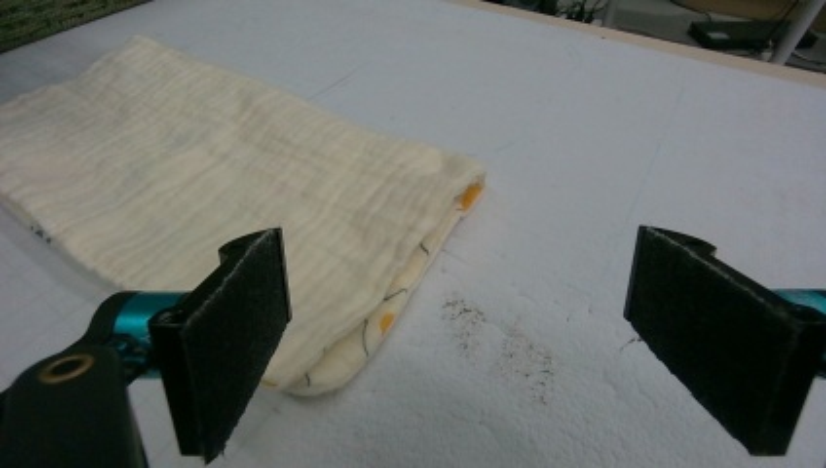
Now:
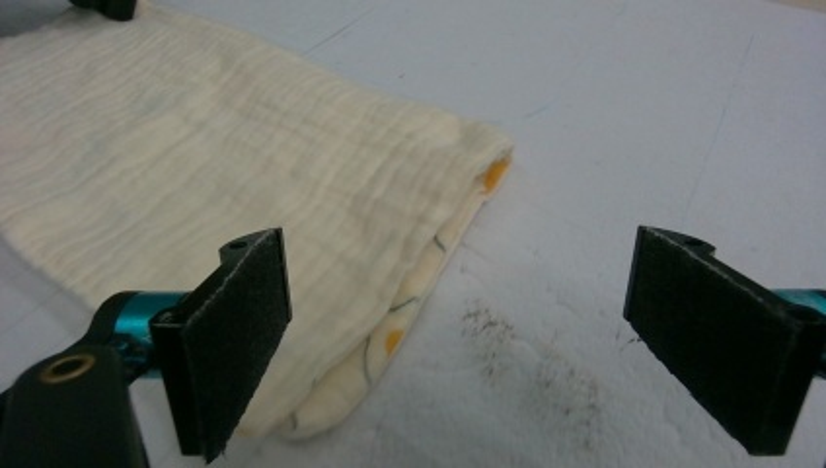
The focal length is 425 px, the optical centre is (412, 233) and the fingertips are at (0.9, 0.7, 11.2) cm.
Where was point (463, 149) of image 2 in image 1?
[445, 175]
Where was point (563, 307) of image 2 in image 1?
[525, 297]
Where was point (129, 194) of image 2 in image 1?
[164, 211]
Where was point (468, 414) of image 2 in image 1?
[447, 378]
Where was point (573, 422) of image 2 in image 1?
[531, 383]
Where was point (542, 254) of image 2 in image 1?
[508, 257]
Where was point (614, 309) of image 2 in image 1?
[566, 299]
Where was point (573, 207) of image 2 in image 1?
[534, 221]
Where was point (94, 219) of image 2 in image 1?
[136, 230]
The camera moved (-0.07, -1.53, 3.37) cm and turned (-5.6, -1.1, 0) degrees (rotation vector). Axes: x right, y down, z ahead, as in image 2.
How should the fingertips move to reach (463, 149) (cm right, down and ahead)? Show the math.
In image 1: (445, 175)
Lens distortion: small
With the camera's turn undone = (445, 175) rotated by (5.6, 1.1, 0) degrees = (454, 132)
Disparity in y = 132 - 149 = -17 px
Pixels from centre = 132 - 233 = -101 px
Depth = (focal length * move down - pixels from centre * move ahead) / disparity = (425 * (-1.53) - (-101) * 3.37) / (-17) = (-650.25 - (-340.37)) / (-17) = -309.88 / (-17) = 18.2 cm
Right of the camera = (x - centre x) * depth / focal length = (463 - 412) * 18.2 / 425 = 2.2 cm
Down from the camera = (y - centre y) * depth / focal length = (149 - 233) * 18.2 / 425 = -3.6 cm
Offset = (right, down, depth) - fingertips = (2.2, -3.6, 18.2) - (0.9, 0.7, 11.2) = (1.3, -4.3, 7.0) cm
If I closed now, would that point be between the fingertips? no
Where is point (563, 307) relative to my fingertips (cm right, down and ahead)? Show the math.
In image 1: (525, 297)
Lens distortion: small
With the camera's turn undone = (525, 297) rotated by (5.6, 1.1, 0) degrees = (533, 255)
Disparity in y = 255 - 307 = -52 px
Pixels from centre = 255 - 233 = 22 px
Depth = (focal length * move down - pixels from centre * move ahead) / disparity = (425 * (-1.53) - 22 * 3.37) / (-52) = (-650.25 - 74.14) / (-52) = -724.39 / (-52) = 13.9 cm
Right of the camera = (x - centre x) * depth / focal length = (563 - 412) * 13.9 / 425 = 4.9 cm
Down from the camera = (y - centre y) * depth / focal length = (307 - 233) * 13.9 / 425 = 2.4 cm
Offset = (right, down, depth) - fingertips = (4.9, 2.4, 13.9) - (0.9, 0.7, 11.2) = (4.0, 1.7, 2.7) cm
If I closed now, would that point be between the fingertips? no
